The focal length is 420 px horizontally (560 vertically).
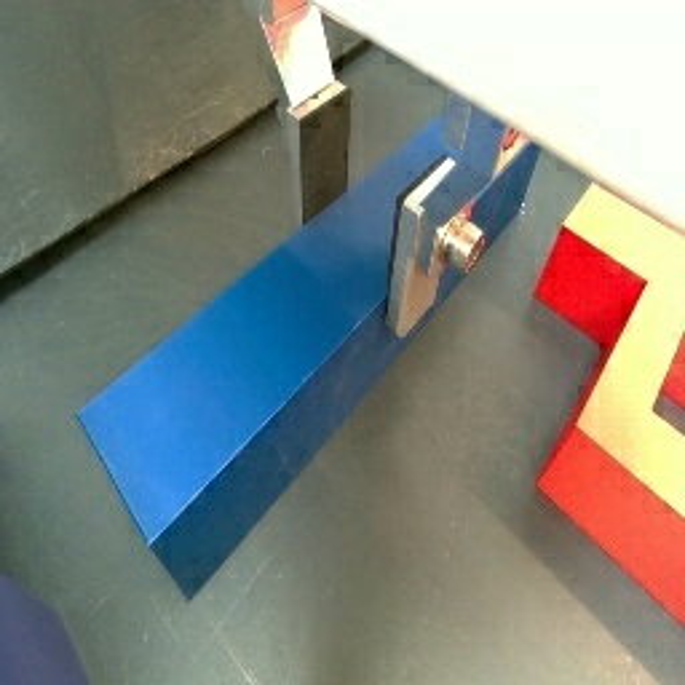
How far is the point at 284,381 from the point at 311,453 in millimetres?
24

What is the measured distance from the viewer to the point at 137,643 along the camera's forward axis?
0.117 meters

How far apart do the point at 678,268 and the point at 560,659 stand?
0.371ft

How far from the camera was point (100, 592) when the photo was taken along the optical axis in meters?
0.123

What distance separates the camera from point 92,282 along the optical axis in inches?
7.19

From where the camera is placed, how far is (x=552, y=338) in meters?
0.174

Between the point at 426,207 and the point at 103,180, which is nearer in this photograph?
the point at 426,207

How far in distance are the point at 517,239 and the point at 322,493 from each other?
0.136m

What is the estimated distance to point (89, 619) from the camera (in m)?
0.120

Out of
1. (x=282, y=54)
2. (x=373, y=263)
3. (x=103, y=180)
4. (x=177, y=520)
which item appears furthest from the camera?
(x=103, y=180)

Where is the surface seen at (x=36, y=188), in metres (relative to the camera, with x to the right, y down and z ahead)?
(-0.127, -0.050, 0.177)

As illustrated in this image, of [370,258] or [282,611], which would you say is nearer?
[282,611]

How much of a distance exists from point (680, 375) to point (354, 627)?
0.139m

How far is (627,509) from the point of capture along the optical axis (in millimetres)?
119

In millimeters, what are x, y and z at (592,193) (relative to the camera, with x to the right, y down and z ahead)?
(107, -47, 172)

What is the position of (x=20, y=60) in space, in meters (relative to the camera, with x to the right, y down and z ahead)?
(-0.132, -0.090, 0.174)

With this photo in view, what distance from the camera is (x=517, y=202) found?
0.204m

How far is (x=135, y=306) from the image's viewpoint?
177 mm

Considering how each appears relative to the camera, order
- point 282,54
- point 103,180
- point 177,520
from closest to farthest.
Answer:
point 177,520 < point 282,54 < point 103,180

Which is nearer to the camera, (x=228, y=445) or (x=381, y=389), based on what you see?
(x=228, y=445)

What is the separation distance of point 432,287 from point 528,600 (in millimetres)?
81

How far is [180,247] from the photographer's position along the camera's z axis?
195mm

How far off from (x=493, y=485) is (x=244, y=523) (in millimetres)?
83
